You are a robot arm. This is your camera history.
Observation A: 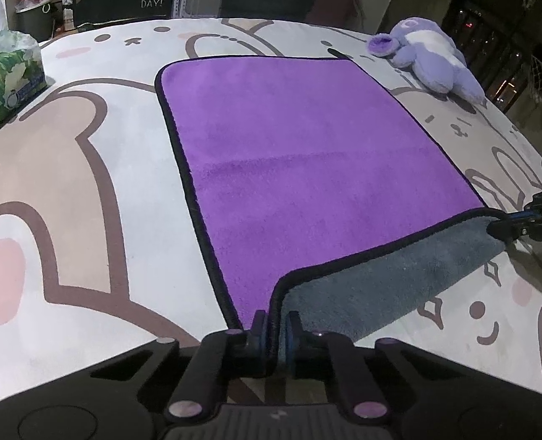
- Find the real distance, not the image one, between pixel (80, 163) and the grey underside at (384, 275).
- 0.239 meters.
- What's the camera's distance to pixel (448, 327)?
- 0.195 meters.
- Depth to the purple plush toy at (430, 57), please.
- 0.428 meters.
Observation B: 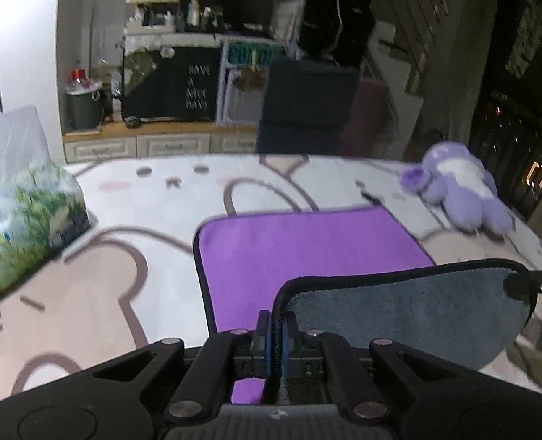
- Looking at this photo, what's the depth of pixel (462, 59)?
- 2.315 meters.
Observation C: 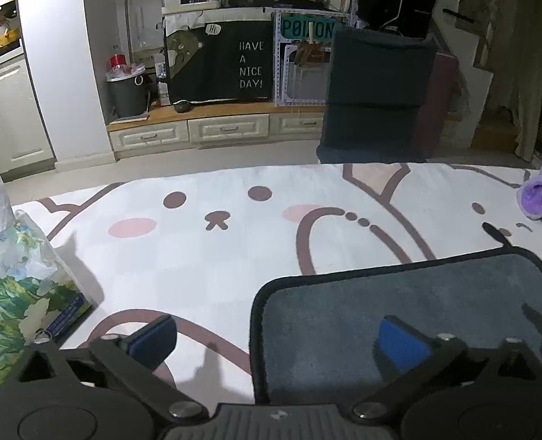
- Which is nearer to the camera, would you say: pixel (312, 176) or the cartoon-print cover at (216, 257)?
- The cartoon-print cover at (216, 257).
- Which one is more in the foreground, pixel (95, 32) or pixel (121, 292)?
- Pixel (121, 292).
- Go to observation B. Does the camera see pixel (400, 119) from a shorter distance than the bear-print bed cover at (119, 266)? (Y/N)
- N.
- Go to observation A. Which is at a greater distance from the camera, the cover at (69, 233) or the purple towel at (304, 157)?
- The purple towel.
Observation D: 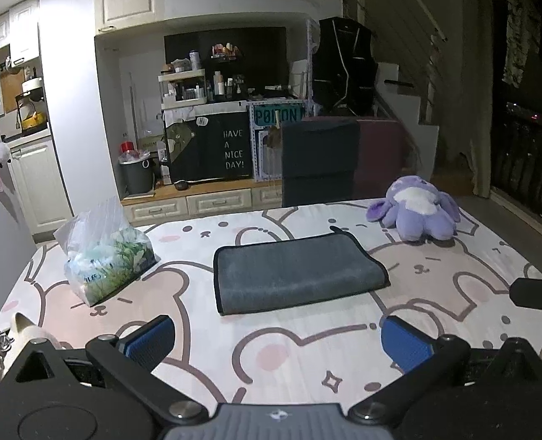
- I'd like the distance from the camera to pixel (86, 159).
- 1.975 meters.
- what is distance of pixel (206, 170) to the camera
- 2.316 meters.
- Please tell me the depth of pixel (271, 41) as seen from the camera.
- 2.249 meters.
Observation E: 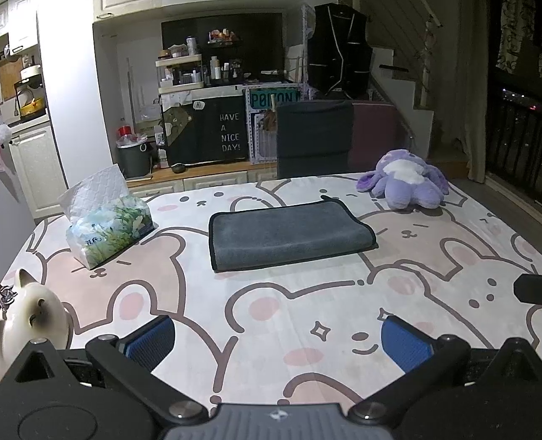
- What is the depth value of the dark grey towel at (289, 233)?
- 0.603 meters.
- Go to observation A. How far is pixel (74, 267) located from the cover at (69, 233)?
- 0.027 meters.
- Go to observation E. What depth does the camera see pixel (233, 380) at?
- 0.346 meters.
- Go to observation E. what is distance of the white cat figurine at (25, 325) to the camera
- 0.302 meters.
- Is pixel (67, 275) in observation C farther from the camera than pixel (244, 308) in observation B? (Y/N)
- N.
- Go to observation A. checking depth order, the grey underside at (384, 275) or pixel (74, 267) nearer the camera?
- Pixel (74, 267).
